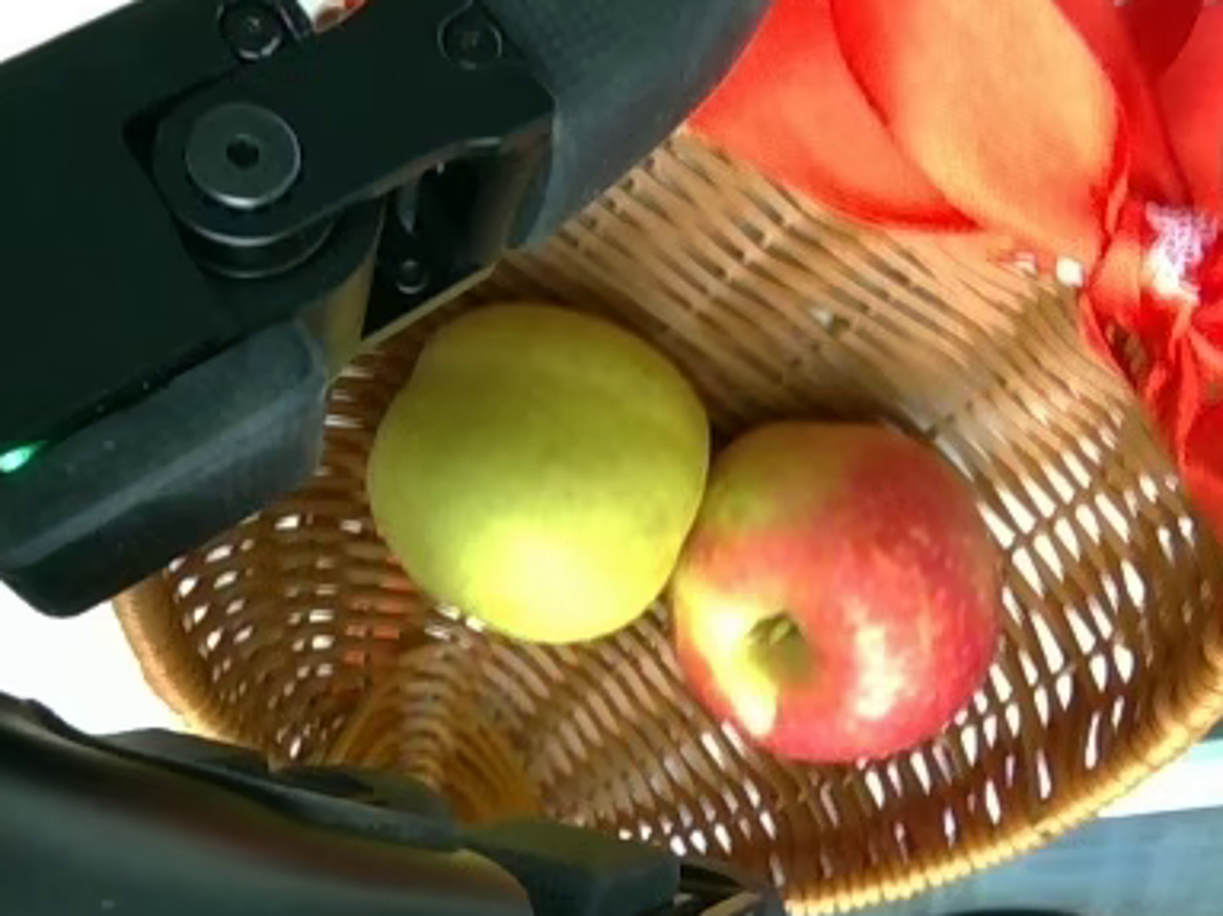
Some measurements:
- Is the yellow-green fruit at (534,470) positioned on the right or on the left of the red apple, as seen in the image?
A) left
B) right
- A)
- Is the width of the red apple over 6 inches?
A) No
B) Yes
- A)
